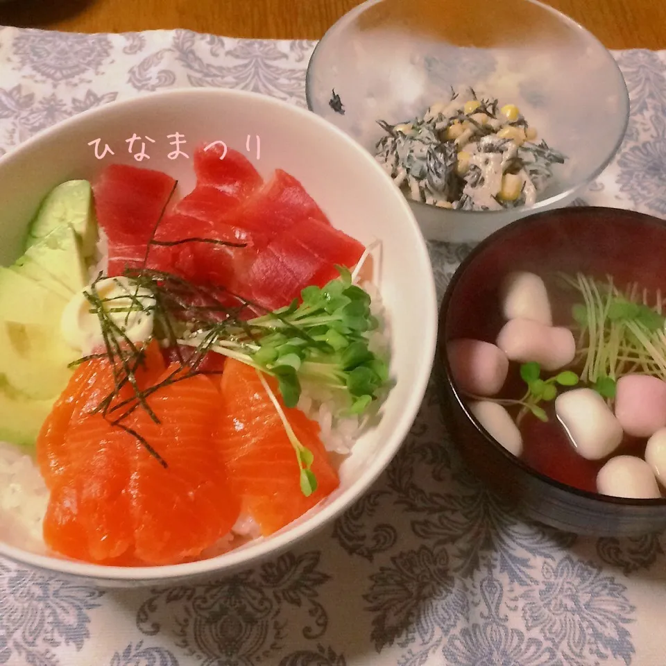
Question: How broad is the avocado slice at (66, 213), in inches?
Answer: 1.2

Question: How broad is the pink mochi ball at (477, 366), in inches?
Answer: 1.0

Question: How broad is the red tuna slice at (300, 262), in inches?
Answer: 1.0

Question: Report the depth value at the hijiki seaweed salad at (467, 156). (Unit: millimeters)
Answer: 438

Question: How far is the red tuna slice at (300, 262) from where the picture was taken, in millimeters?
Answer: 388

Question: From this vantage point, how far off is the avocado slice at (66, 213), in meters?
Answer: 0.393

